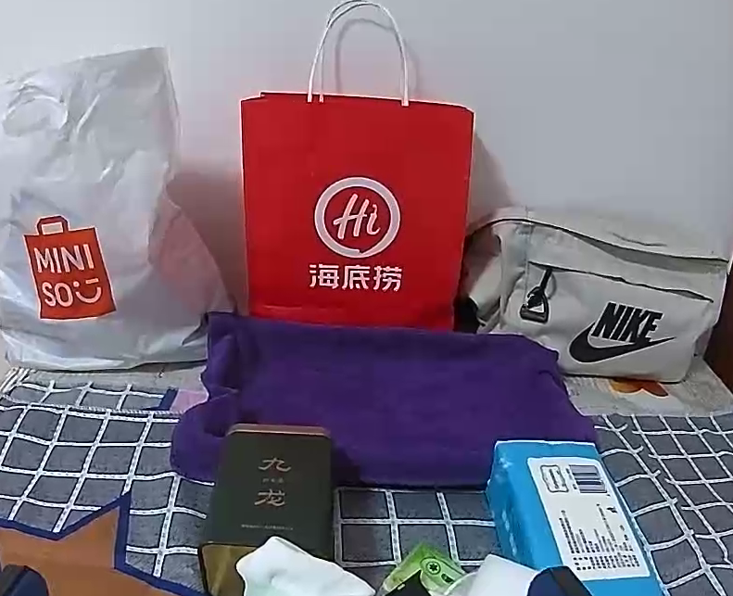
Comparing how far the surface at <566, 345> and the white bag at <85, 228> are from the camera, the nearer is the white bag at <85, 228>.
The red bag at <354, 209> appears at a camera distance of 57 centimetres.
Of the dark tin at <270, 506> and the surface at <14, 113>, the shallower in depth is the dark tin at <270, 506>.
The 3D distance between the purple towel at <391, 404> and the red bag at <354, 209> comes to 20 centimetres.
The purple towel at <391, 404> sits 54 centimetres from the camera.
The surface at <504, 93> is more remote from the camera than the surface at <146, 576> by 33 centimetres.
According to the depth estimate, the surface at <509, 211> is 62 centimetres from the camera.
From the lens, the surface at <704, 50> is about 65 centimetres away.
